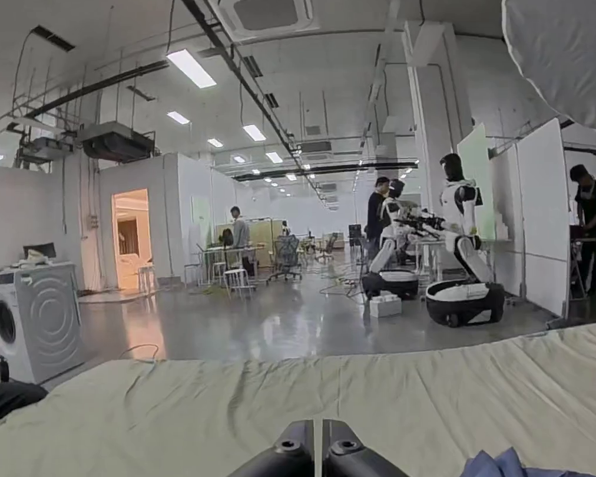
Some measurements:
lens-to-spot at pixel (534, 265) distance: 9.3 ft
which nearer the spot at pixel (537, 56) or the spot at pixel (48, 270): the spot at pixel (537, 56)
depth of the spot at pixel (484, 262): 9.1 ft
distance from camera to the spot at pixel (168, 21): 14.9 ft
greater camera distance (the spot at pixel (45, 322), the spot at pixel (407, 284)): the spot at pixel (407, 284)
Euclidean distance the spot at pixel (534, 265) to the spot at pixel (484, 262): 2.2 ft
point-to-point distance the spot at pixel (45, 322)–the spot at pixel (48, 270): 1.2 ft
